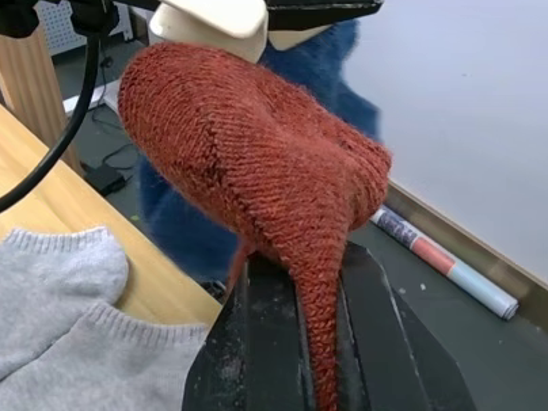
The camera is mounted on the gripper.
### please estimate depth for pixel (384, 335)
0.066 m

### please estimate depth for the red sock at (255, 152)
0.079 m

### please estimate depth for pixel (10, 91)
0.452 m

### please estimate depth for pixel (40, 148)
0.425 m

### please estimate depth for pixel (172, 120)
0.084 m

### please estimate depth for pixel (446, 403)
0.061 m

